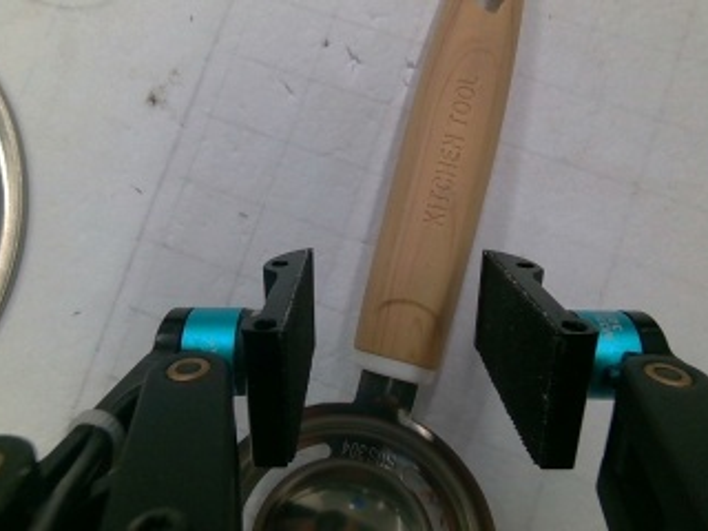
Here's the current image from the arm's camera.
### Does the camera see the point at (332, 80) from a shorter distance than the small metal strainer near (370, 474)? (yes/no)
no

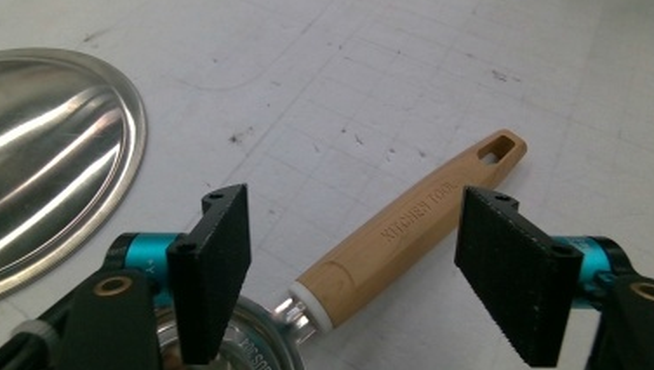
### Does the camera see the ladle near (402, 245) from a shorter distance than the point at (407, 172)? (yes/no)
yes

